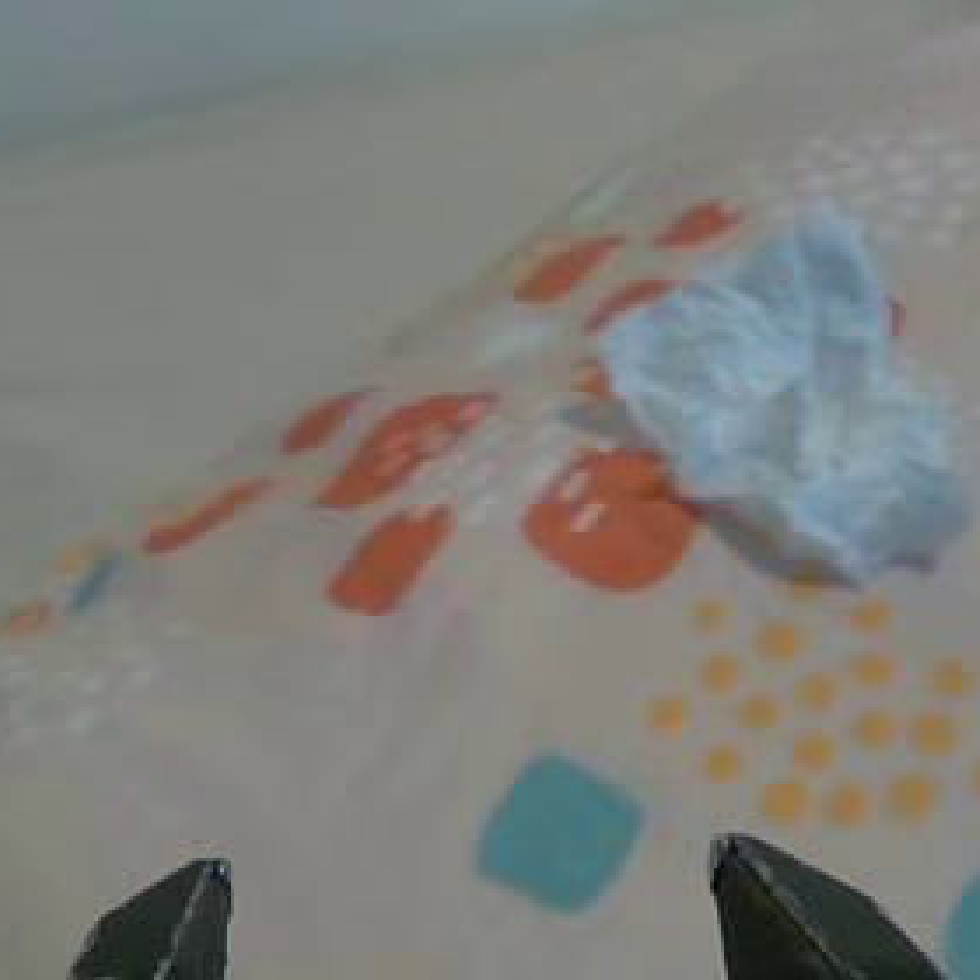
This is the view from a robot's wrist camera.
Question: Before I pick it up, is the white tissue seen at [754, 372] wider than 2 cm?
Answer: yes

Question: How far does the white tissue seen at [754, 372] lie from the point of view of this shot? (Unit: cm) Reply in plain English.
Answer: The z-distance from the camera to the white tissue seen at [754, 372] is 26.3 cm.

